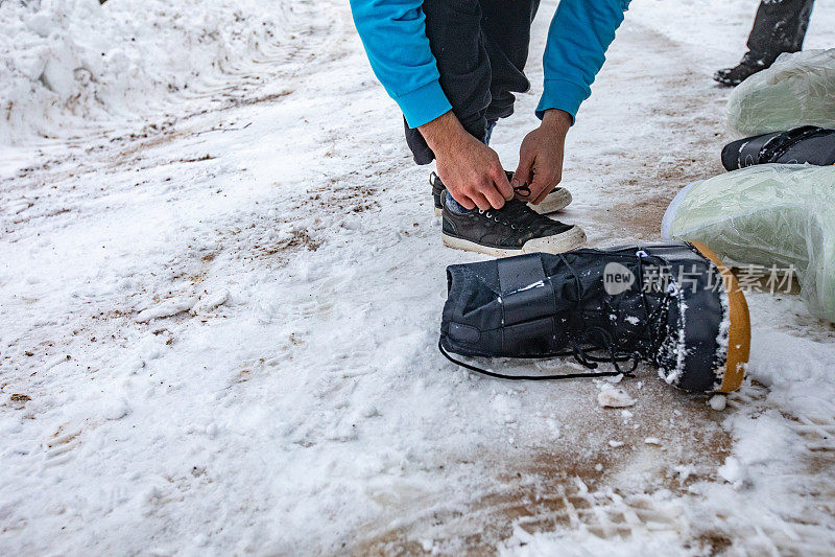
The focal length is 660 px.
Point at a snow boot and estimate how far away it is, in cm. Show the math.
Position in the image: (603, 312)
Opposite edges: (445, 306), (747, 321)
Size in pixels = √((747 − 445)² + (321 − 306)²) = 302 px
Real size ≈ 43.7 cm
Depth = focal length × real size ÷ size in pixels = 660 × 43.7 ÷ 302 = 95.5 cm
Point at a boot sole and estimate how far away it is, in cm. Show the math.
Position in the image: (736, 325)
Opposite edges: (709, 248), (738, 388)
Size in pixels = √((738 − 709)² + (388 − 248)²) = 143 px
Real size ≈ 18.4 cm
Depth = focal length × real size ÷ size in pixels = 660 × 18.4 ÷ 143 = 84.9 cm
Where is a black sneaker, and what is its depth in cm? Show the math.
Position in the image: (542, 208)
Opposite edges: (432, 190), (570, 202)
Size in pixels = √((570 − 432)² + (202 − 190)²) = 139 px
Real size ≈ 29.4 cm
Depth = focal length × real size ÷ size in pixels = 660 × 29.4 ÷ 139 = 139.6 cm
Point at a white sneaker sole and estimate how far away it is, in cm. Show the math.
Position in the image: (529, 246)
Opposite edges: (445, 245), (585, 241)
Size in pixels = √((585 − 445)² + (245 − 241)²) = 140 px
Real size ≈ 25.9 cm
Depth = focal length × real size ÷ size in pixels = 660 × 25.9 ÷ 140 = 122.1 cm
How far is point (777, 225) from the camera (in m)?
1.057
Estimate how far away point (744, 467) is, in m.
0.789
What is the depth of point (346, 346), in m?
1.051
